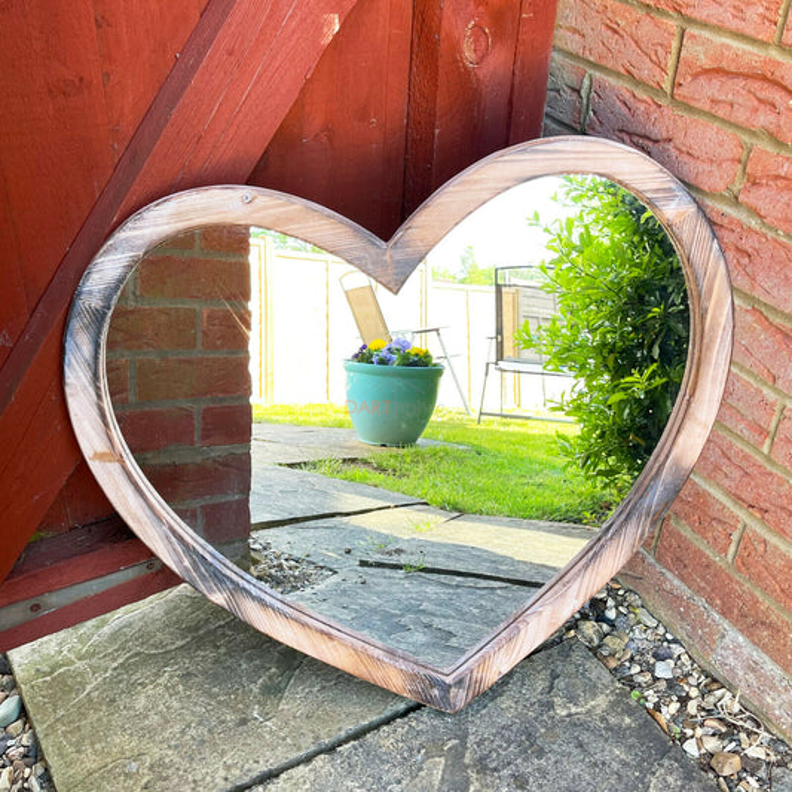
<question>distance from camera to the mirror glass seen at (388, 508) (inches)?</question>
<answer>43.2 in</answer>
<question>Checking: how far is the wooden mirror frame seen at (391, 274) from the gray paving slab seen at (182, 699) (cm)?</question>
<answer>48.2 cm</answer>
